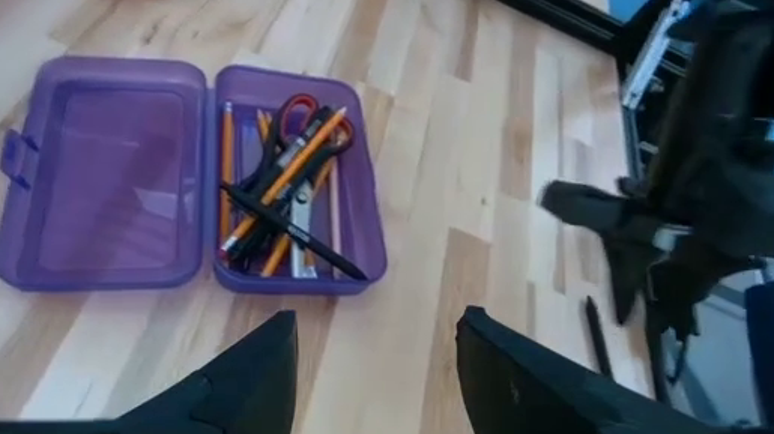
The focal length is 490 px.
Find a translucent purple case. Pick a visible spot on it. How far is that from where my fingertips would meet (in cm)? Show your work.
Where the fingertips would meet: at (382, 333), depth ≈ 11.0 cm
Translucent purple case: at (111, 158), depth ≈ 40.2 cm
Forward = object depth − fingertip depth = 40.2 − 11.0 = 29.2 cm
Right of the fingertips ≈ -19.7 cm
Down from the fingertips ≈ -9.3 cm
Distance = √(forward² + right² + down²) = √(29.2² + (-19.7)² + (-9.3)²) = 36.4 cm
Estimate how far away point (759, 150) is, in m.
0.287
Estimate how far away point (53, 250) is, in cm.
35.2
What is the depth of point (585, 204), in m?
0.314
